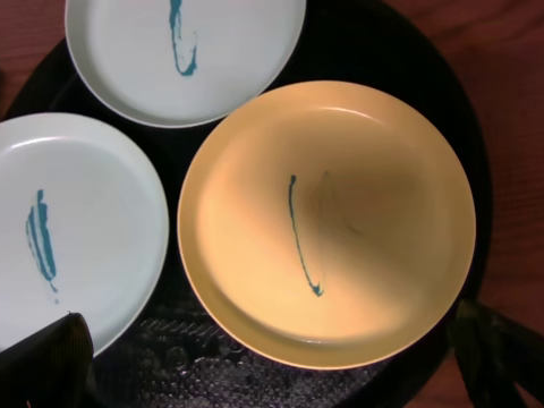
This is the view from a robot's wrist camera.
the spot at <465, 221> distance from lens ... 22.4 cm
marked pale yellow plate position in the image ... <326, 221>
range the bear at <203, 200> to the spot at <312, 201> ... Not found
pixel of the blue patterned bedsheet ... No blue patterned bedsheet in view
